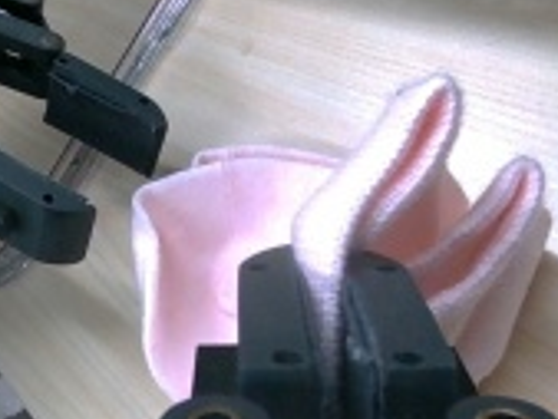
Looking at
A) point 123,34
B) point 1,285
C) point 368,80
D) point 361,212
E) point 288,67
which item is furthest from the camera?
point 123,34

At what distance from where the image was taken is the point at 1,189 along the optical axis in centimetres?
17.9

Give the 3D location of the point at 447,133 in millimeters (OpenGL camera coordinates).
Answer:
(27, 12, -116)

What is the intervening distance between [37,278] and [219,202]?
0.434 feet

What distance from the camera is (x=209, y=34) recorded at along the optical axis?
27.4 centimetres

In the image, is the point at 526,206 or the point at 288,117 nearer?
the point at 526,206

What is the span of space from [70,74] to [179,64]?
0.067 metres

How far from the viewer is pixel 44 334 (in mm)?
259

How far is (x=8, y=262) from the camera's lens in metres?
0.286

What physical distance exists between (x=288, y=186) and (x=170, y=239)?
0.109 ft

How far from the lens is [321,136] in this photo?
0.219m

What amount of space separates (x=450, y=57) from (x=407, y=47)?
0.052 feet

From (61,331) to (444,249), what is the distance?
0.171m

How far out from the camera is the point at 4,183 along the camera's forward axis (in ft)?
0.582

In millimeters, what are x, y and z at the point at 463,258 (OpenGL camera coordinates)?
(33, -9, -130)

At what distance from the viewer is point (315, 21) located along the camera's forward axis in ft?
0.795

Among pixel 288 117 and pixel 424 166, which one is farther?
pixel 288 117

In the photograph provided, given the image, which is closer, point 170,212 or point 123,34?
point 170,212

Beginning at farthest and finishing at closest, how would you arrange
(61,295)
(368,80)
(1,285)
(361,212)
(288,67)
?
1. (1,285)
2. (61,295)
3. (288,67)
4. (368,80)
5. (361,212)

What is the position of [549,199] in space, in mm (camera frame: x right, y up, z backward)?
(63, 2, -169)

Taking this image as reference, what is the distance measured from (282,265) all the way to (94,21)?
0.835 ft

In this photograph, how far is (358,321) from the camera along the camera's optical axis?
3.50 inches

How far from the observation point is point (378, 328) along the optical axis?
3.30 inches
